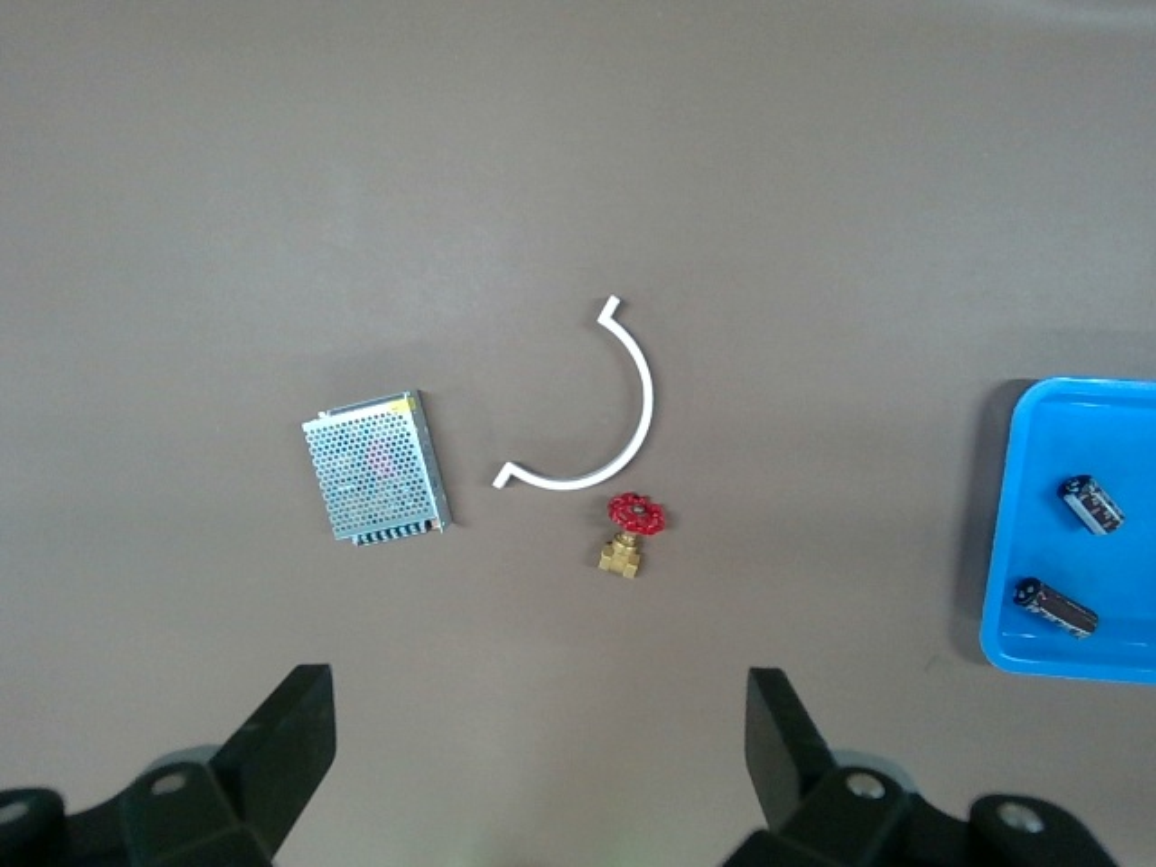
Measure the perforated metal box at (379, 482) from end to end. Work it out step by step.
True span ≈ 12.3 cm
Opposite edges: (359, 404), (394, 537)
Span in pixels = √((394 − 359)² + (537 − 404)²) = 138 px
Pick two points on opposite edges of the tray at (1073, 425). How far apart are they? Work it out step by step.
True span ≈ 26.3 cm
Opposite edges: (1068, 378), (1068, 676)
Span in pixels = 676 − 378 = 298 px
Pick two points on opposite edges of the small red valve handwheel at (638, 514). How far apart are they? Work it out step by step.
True span ≈ 4.9 cm
Opposite edges: (609, 506), (663, 522)
Span in pixels = √((663 − 609)² + (522 − 506)²) = 56 px
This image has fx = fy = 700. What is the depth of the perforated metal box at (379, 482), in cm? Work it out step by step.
Depth = focal length × true span ÷ span in pixels = 700 × 12.3 ÷ 138 = 62.4 cm
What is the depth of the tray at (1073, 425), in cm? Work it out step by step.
Depth = focal length × true span ÷ span in pixels = 700 × 26.3 ÷ 298 = 61.8 cm
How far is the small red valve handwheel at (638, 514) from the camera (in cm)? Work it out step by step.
Depth = focal length × true span ÷ span in pixels = 700 × 4.9 ÷ 56 = 61.3 cm
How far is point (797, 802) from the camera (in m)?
0.113
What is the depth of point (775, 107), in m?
0.589
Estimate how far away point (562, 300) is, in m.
0.622
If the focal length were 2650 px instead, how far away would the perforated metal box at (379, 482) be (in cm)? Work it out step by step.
Depth = focal length × true span ÷ span in pixels = 2650 × 12.3 ÷ 138 = 236.2 cm
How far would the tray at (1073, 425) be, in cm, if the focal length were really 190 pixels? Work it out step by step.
Depth = focal length × true span ÷ span in pixels = 190 × 26.3 ÷ 298 = 16.8 cm
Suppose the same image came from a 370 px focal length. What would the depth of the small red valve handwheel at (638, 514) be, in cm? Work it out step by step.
Depth = focal length × true span ÷ span in pixels = 370 × 4.9 ÷ 56 = 32.4 cm
